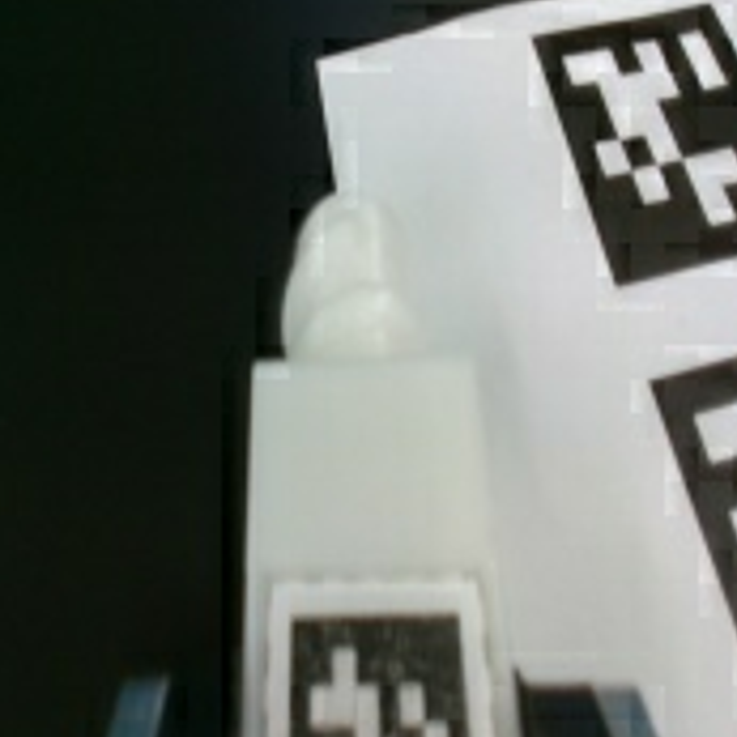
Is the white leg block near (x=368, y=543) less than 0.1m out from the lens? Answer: Yes
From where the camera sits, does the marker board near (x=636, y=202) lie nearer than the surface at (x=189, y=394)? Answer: No
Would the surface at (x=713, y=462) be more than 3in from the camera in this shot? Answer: Yes
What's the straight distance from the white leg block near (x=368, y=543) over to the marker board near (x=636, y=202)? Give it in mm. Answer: About 100mm
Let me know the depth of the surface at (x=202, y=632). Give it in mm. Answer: About 110mm
